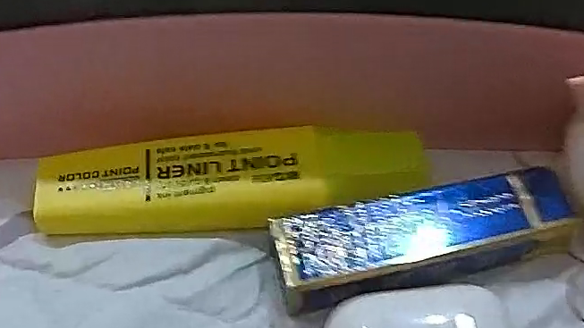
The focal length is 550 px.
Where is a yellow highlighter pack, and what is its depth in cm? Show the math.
Pixel: (237, 178)
Edges: (226, 133), (233, 228)
Apparent size = √((233 - 226)² + (228 - 133)²) = 95 px
Real size ≈ 2.5 cm
Depth = focal length · real size / apparent size = 550 · 2.5 / 95 = 14.5 cm
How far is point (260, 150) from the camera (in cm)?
13.7
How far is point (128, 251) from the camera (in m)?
0.130
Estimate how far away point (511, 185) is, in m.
0.138
